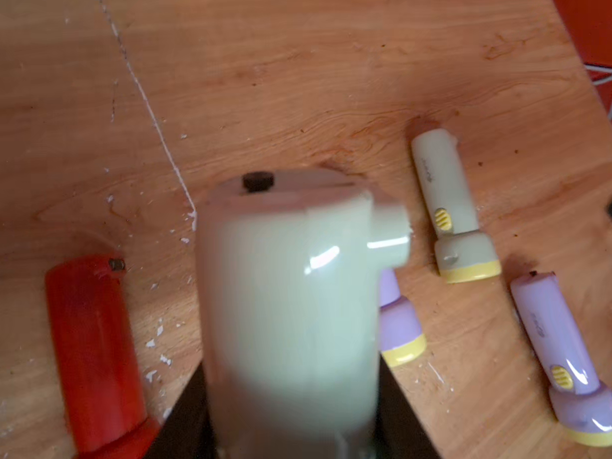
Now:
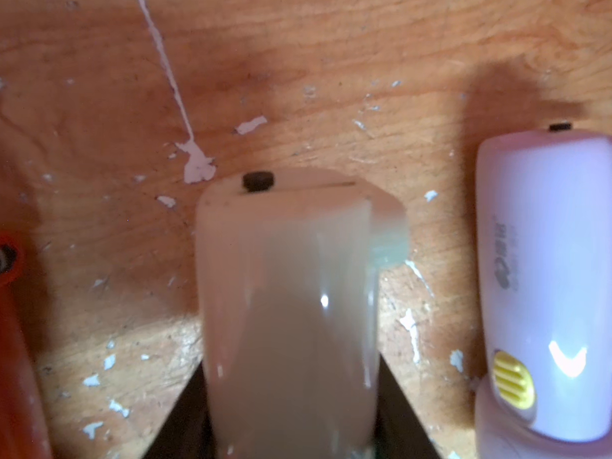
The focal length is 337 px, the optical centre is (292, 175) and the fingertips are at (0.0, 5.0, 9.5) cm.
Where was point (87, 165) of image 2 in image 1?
[148, 228]
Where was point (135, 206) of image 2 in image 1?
[170, 244]
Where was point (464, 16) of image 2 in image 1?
[302, 146]
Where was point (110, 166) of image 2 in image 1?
[159, 227]
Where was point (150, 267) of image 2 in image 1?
[179, 274]
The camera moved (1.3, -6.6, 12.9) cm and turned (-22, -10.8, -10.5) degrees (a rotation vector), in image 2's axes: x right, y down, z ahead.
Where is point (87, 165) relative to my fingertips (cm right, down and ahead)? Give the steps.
Same point in image 1: (148, 228)
Lens distortion: small
Corrected for the turn = (148, 228) rotated by (22, 10.8, 10.5) degrees = (221, 77)
Shift in x = 221 - 87 = 134 px
Pixels from centre = 221 - 292 = -71 px
Depth = (focal length × move right - pixels from centre × move ahead) / shift = (337 × 1.3 - (-71) × 12.9) / 134 = (438.1 - (-915.9)) / 134 = 1354 / 134 = 10.1 cm
Right of the camera = (x - centre x) × depth / focal length = (87 - 292) × 10.1 / 337 = -6.1 cm
Down from the camera = (y - centre y) × depth / focal length = (165 - 175) × 10.1 / 337 = -0.3 cm
Offset = (right, down, depth) - fingertips = (-6.1, -0.3, 10.1) - (0.0, 5.0, 9.5) = (-6.1, -5.3, 0.6) cm
If I closed now, would that point be between the fingertips? no
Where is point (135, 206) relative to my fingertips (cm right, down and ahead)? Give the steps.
Same point in image 1: (170, 244)
Lens distortion: small
Corrected for the turn = (170, 244) rotated by (22, 10.8, 10.5) degrees = (240, 96)
Shift in y = 96 - 206 = -110 px
Pixels from centre = 96 - 175 = -79 px
Depth = (focal length × move down - pixels from centre × move ahead) / shift = (337 × (-6.6) - (-79) × 12.9) / (-110) = (-2224.2 - (-1019.1)) / (-110) = -1205.1 / (-110) = 11.0 cm
Right of the camera = (x - centre x) × depth / focal length = (135 - 292) × 11.0 / 337 = -5.1 cm
Down from the camera = (y - centre y) × depth / focal length = (206 - 175) × 11.0 / 337 = 1.0 cm
Offset = (right, down, depth) - fingertips = (-5.1, 1.0, 11.0) - (0.0, 5.0, 9.5) = (-5.1, -4.0, 1.5) cm
If I closed now, would that point be between the fingertips? no
